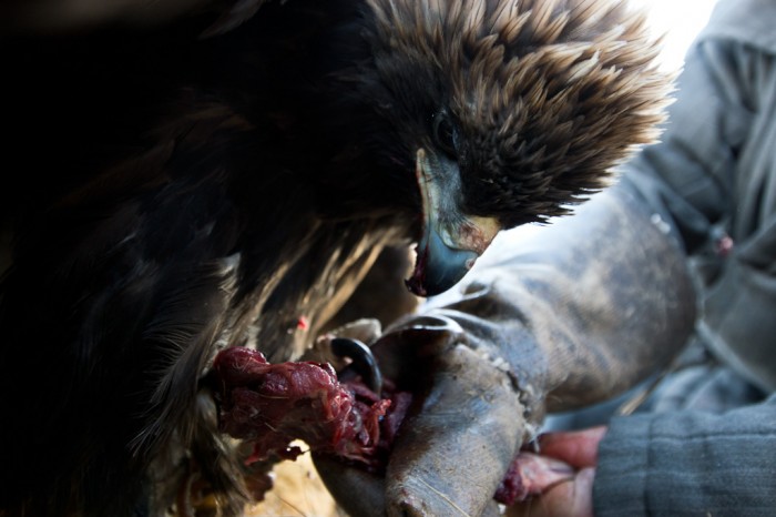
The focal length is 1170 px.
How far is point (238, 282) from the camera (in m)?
0.610
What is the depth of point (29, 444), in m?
0.566
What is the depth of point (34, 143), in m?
0.546
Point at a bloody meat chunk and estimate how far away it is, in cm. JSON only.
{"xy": [305, 409], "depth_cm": 57.8}
